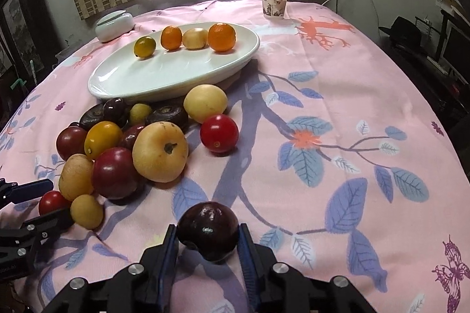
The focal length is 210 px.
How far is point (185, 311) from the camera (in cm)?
8.2
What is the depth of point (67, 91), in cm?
32.4
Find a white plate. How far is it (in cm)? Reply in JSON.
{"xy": [166, 75], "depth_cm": 24.8}
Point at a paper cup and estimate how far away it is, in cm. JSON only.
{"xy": [274, 9], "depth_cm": 35.0}
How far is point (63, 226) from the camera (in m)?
0.13
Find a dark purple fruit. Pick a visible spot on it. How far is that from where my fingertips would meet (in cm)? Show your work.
Where the fingertips would meet: at (210, 235), depth ≈ 12.9 cm
Dark purple fruit: at (207, 227), depth ≈ 10.3 cm
Ahead = object depth - fingertip depth = 10.3 - 12.9 = -2.6 cm
Right of the fingertips ≈ -0.2 cm
Down from the fingertips ≈ -1.1 cm
Straight-line distance = sqrt(ahead^2 + right^2 + down^2) = sqrt((-2.6)^2 + (-0.2)^2 + (-1.1)^2) = 2.8 cm
